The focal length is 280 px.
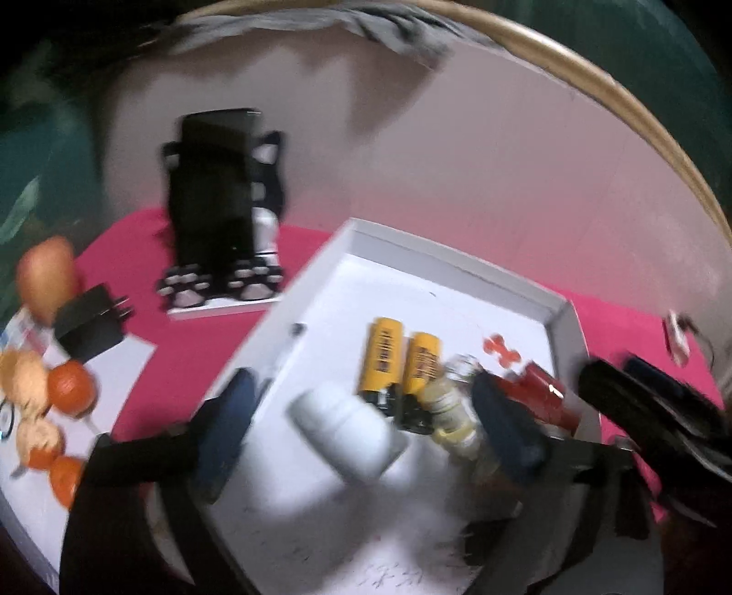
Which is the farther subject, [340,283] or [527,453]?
[340,283]

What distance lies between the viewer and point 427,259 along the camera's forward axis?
0.895ft

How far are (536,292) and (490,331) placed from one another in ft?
0.228

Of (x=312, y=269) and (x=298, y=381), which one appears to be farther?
(x=312, y=269)

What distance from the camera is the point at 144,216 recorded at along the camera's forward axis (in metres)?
0.299

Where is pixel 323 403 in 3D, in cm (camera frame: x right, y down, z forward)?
(-2.1, 5.6, 14.4)

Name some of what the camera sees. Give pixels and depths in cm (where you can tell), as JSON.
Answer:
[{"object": "apple", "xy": [46, 278]}, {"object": "yellow dropper bottle", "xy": [450, 411], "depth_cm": 16.3}, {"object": "cat-shaped stand", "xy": [220, 205], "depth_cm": 19.7}, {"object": "white bottle", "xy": [352, 430], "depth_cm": 13.4}, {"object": "black charger", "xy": [91, 321]}, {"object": "white tray", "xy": [439, 256], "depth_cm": 26.7}]

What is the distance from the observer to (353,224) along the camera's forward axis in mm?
271

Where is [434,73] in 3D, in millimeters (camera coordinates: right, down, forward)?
(67, -210, 191)

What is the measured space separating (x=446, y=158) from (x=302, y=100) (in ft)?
0.508

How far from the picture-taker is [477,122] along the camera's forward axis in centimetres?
21.7

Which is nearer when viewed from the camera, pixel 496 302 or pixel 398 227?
pixel 496 302

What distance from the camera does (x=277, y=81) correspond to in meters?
0.206

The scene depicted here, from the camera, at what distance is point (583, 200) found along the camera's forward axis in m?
0.243

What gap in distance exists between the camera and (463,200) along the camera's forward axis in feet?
0.906

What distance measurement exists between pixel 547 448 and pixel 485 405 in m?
0.035

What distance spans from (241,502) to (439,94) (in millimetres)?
349

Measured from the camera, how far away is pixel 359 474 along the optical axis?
0.134 meters
